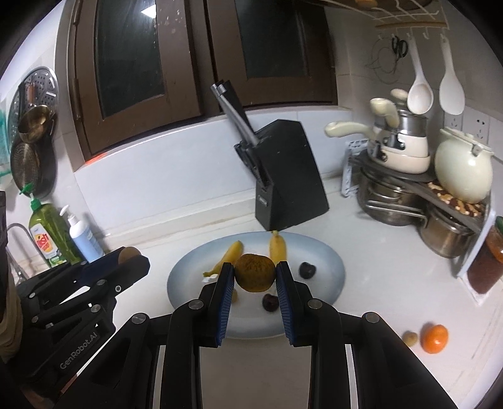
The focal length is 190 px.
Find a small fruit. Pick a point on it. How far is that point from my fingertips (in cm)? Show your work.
Where the fingertips would meet: at (256, 269), depth ~ 12.9 cm
Small fruit: at (254, 270), depth ~ 11.4 cm
Ahead = object depth - fingertip depth = 11.4 - 12.9 = -1.5 cm
Right of the fingertips ~ -0.1 cm
Down from the fingertips ~ -0.4 cm
Total distance = sqrt(ahead**2 + right**2 + down**2) = sqrt((-1.5)**2 + (-0.1)**2 + (-0.4)**2) = 1.6 cm
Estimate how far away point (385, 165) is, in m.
0.35
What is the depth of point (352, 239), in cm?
38.3
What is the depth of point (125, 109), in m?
0.33
